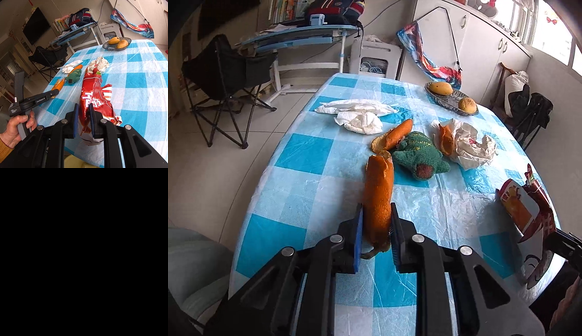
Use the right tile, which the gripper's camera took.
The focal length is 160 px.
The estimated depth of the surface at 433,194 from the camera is 15.3 centimeters.
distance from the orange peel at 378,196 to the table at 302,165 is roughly 8.7 centimeters
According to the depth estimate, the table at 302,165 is 15.1 centimeters from the camera.
